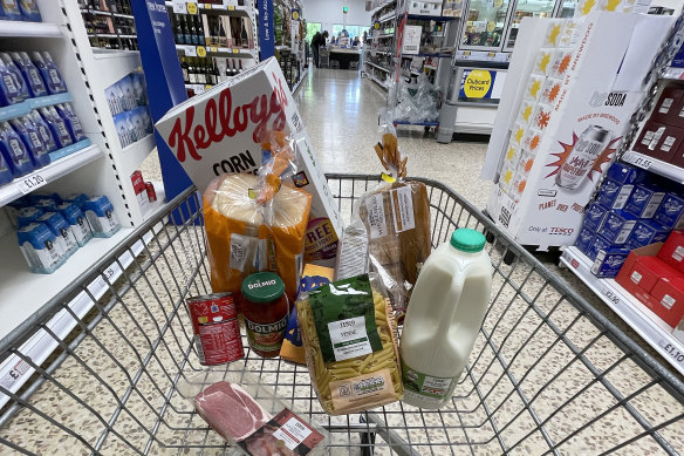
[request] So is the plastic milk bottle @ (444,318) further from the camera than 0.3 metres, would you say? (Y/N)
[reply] Y
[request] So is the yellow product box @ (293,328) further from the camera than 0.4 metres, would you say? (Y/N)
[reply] Y
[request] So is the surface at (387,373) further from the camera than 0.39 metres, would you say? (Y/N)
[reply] Y
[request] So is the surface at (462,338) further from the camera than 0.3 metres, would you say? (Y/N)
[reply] Y
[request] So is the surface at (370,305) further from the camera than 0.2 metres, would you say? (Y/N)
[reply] Y
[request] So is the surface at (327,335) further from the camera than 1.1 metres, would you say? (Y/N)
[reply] N
